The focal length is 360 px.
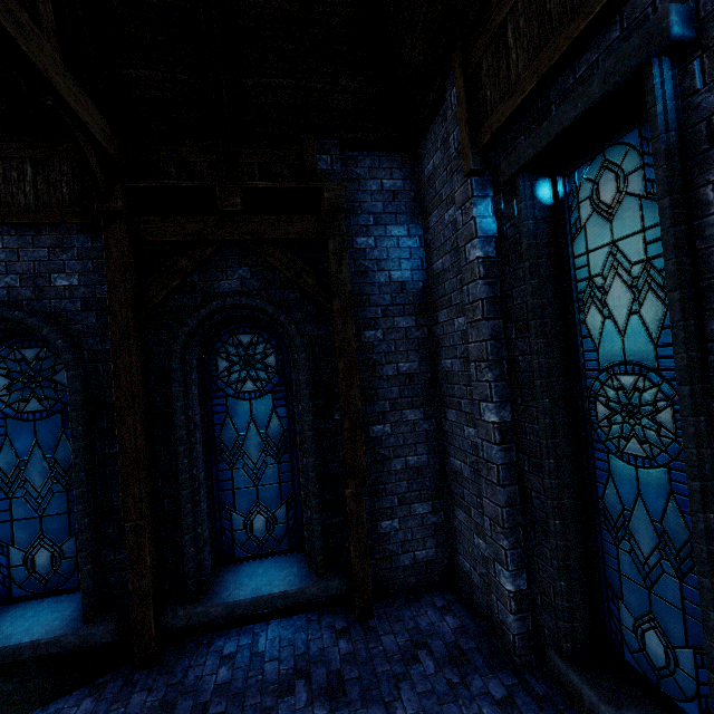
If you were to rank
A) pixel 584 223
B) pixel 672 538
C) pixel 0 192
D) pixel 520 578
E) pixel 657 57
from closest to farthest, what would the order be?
1. pixel 657 57
2. pixel 672 538
3. pixel 584 223
4. pixel 520 578
5. pixel 0 192

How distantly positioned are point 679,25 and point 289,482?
6178 millimetres

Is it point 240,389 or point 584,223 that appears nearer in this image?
point 584,223

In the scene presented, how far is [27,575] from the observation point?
5.04 m

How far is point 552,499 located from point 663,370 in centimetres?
158

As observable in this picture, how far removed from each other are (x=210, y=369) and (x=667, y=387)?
18.0 feet

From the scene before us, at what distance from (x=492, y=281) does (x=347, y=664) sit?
4.95 metres

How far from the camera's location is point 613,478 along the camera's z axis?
3.22m

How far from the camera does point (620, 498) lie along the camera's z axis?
316 centimetres

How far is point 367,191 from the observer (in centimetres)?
576

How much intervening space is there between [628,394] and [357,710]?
4.18m

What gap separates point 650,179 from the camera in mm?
2689

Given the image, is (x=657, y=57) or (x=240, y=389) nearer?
(x=657, y=57)

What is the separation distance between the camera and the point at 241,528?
220 inches

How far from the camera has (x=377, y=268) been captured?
5742 millimetres

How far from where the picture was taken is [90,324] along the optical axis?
16.2 feet

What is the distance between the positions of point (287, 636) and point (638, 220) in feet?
20.4

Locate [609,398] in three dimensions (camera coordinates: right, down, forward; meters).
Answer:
(2.26, 0.37, 3.19)

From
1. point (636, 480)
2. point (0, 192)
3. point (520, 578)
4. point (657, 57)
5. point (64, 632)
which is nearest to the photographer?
point (657, 57)

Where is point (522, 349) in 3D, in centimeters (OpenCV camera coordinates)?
(183, -8, 395)

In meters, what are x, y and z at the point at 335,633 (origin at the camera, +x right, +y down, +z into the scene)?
(-0.30, 3.78, 4.89)

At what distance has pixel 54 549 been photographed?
5.11 meters

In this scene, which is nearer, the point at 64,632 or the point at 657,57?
the point at 657,57
